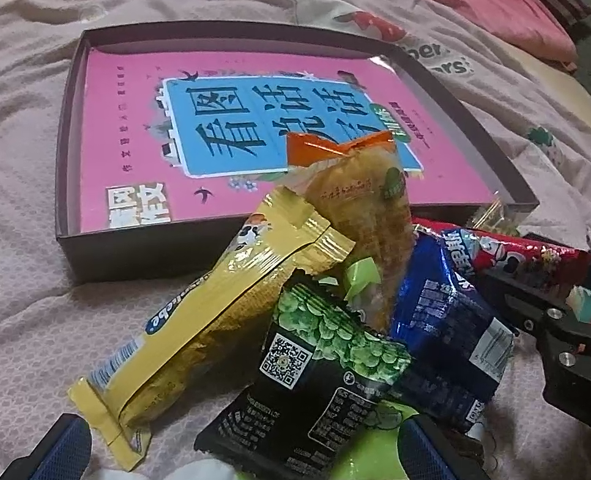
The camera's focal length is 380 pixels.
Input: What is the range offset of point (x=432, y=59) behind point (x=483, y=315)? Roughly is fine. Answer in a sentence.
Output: The offset in depth of point (x=432, y=59) relative to point (x=483, y=315) is 253 millimeters.
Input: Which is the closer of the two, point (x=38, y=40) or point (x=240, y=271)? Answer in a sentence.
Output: Of point (x=240, y=271) and point (x=38, y=40), the one nearer the lens is point (x=240, y=271).
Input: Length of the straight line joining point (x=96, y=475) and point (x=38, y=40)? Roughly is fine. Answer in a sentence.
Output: The actual distance between point (x=96, y=475) and point (x=38, y=40) is close to 351 millimeters.
